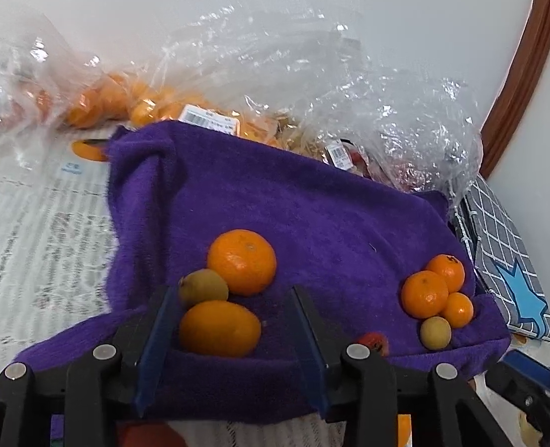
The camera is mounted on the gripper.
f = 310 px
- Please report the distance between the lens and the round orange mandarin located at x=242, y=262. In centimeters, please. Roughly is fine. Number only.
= 17
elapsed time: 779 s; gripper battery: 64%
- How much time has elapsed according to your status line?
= The elapsed time is 779 s.
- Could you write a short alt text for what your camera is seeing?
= Black gripper fingers reach toward a purple fabric bin holding orange and dull yellow-green fruits, with clear plastic bags behind it.
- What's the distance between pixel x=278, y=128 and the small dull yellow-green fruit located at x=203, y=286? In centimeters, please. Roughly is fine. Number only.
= 24
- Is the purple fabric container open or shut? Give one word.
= Open
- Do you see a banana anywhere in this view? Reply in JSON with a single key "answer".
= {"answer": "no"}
